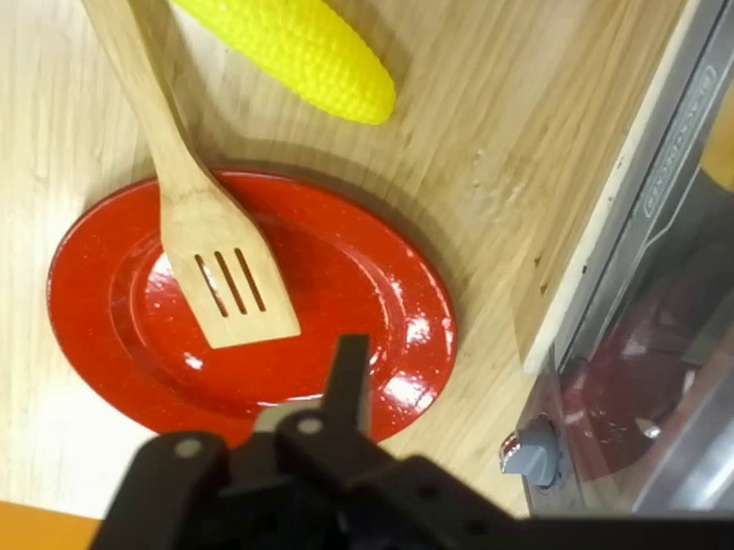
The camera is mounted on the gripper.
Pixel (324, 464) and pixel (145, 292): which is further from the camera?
pixel (145, 292)
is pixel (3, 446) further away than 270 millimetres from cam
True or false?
true
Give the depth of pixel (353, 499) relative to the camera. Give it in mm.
95 millimetres
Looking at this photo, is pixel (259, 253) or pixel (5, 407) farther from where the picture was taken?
pixel (5, 407)
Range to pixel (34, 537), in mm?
2183 millimetres
